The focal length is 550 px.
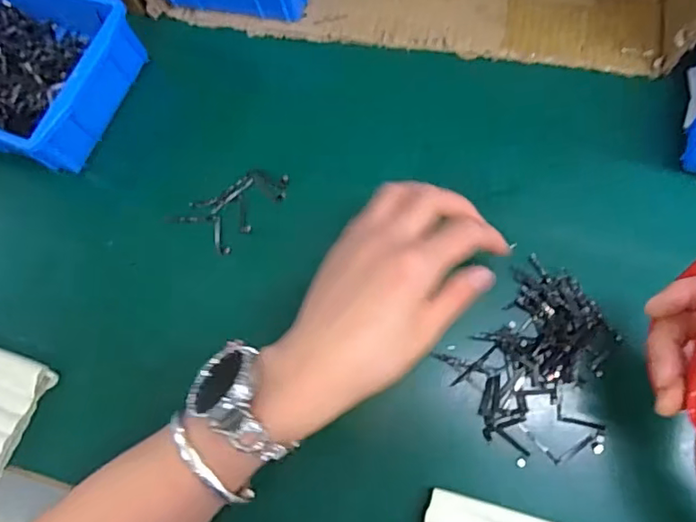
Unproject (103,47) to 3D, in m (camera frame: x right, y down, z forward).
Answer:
(-0.183, -0.162, 0.422)

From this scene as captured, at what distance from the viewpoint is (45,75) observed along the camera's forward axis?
0.47m

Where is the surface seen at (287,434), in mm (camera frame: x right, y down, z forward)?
(-30, 91, 304)

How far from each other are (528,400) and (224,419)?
0.644 ft

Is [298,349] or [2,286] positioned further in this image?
[2,286]

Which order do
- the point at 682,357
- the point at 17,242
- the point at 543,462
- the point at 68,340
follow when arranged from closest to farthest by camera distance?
the point at 682,357 < the point at 543,462 < the point at 68,340 < the point at 17,242

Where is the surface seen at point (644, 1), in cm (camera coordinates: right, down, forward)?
(25.2, -21.9, 43.2)

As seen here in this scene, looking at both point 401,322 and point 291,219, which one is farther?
point 291,219

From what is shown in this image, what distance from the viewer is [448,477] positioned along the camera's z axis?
1.180 feet

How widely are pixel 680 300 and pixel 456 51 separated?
0.27m

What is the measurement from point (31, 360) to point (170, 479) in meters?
0.15

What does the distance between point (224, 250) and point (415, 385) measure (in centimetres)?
17.5

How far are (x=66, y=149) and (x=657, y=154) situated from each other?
454 millimetres

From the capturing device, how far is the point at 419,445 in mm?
364

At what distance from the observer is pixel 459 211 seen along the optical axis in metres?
0.34

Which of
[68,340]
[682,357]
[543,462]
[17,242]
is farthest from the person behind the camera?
[17,242]

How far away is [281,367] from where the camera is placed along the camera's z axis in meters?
0.31

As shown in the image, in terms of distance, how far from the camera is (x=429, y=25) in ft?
1.49

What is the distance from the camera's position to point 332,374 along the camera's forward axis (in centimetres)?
30.1

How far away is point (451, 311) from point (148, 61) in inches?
13.95

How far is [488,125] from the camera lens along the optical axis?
43.9 centimetres

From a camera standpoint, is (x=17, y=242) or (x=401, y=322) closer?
(x=401, y=322)

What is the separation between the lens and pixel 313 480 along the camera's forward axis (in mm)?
365
